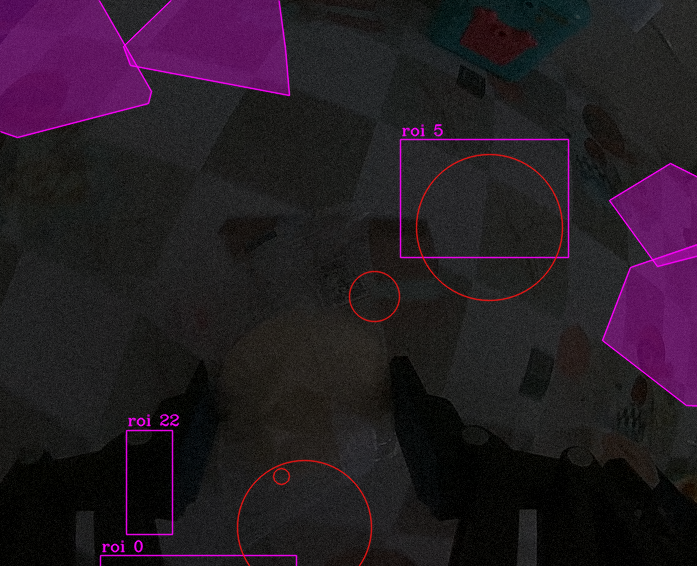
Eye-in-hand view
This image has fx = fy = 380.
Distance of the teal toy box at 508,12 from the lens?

15 cm.

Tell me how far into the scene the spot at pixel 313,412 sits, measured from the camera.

10 cm.

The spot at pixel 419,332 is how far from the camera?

16 cm.

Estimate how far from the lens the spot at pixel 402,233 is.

17 cm.

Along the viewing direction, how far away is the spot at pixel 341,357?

10 cm.

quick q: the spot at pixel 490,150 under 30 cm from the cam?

Yep.

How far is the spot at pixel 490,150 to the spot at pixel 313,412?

17 cm.

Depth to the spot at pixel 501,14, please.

15 cm.

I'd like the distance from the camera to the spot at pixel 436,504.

7 cm.

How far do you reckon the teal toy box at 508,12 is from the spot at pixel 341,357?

20 cm.

